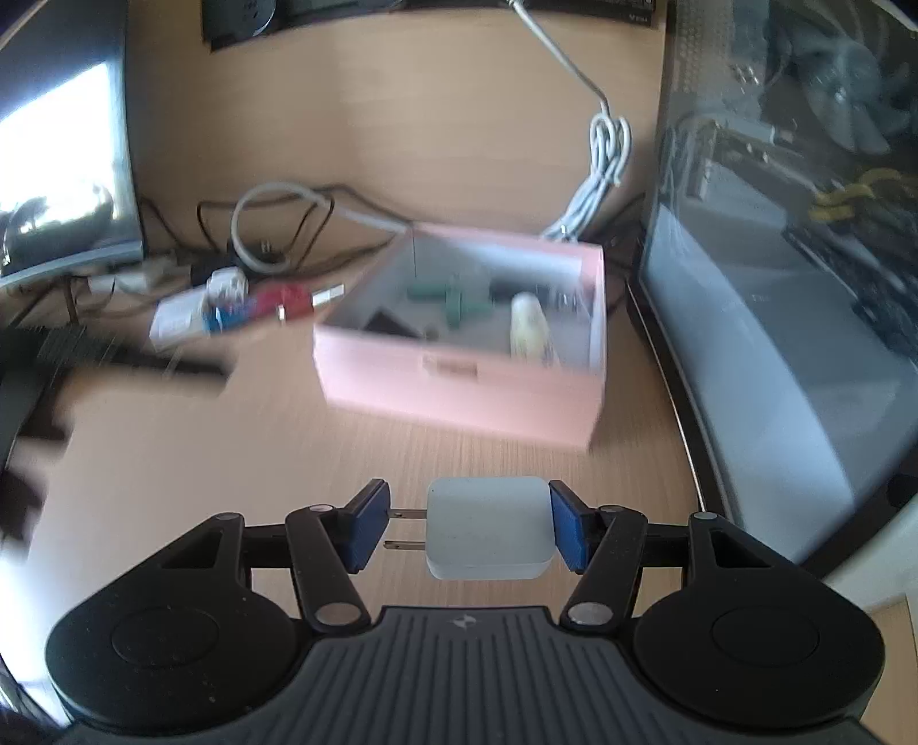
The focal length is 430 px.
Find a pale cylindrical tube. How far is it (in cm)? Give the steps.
Location: (528, 324)
Opposite edges: (510, 330), (547, 325)
Span in pixels = sqrt((547 - 510)^2 + (330 - 325)^2) = 37 px
Actual span ≈ 3.2 cm
Depth = focal length * actual span / span in pixels = 430 * 3.2 / 37 = 37.2 cm
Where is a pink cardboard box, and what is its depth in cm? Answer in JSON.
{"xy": [459, 389], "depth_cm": 27.4}
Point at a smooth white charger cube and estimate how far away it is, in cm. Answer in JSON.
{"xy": [487, 527], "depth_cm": 11.8}
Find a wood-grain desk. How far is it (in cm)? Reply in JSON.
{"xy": [401, 143], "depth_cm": 41.1}
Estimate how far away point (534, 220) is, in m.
0.453
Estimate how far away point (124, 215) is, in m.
0.336
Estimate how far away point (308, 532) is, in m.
0.081
